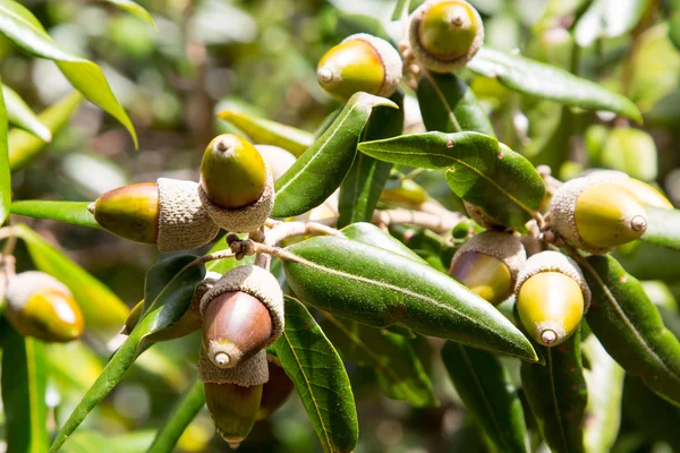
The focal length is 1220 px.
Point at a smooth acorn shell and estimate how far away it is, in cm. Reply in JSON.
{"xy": [236, 326], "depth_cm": 22.5}
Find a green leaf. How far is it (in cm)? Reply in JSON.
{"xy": [397, 293], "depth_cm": 23.5}
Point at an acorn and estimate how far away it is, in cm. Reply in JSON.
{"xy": [156, 214], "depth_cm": 23.7}
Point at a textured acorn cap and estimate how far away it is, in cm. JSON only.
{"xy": [243, 213], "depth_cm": 23.1}
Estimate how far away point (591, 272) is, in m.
0.262
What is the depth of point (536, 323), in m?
0.239
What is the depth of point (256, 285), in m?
0.232
